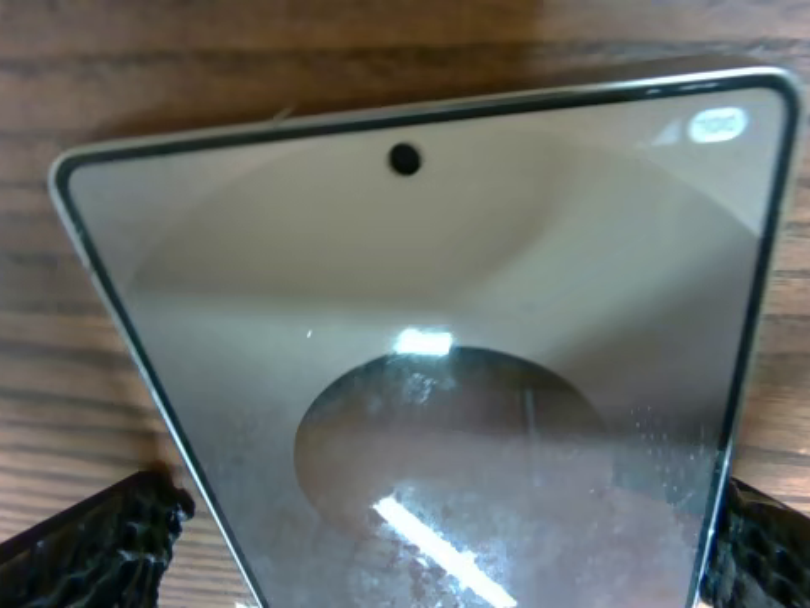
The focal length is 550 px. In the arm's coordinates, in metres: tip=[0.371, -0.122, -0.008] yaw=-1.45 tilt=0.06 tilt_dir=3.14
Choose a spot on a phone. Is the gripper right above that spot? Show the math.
Phone: at (432, 289)
Where the gripper would land: (431, 499)
Error right in the image ≈ 0.000 m
Error up in the image ≈ 0.043 m
Image right, in the arm's axes = (cos(yaw), sin(yaw)) = (cos(-1.45), sin(-1.45)) = (0.121, -0.993)
Image up, in the arm's axes = (-sin(yaw), cos(yaw)) = (0.993, 0.121)
Move = error right × image right + error up × image up = 0.000 × (0.121, -0.993) + 0.043 × (0.993, 0.121) = (0.043, 0.005) m
Target = tip + move = (0.371, -0.122) + (0.043, 0.005) = (0.414, -0.117) m
Length of the move = √(0.043² + 0.005²) = 0.043 m
Lined up (within 0.02 m)? 0.043 ≥ 0.02, so no
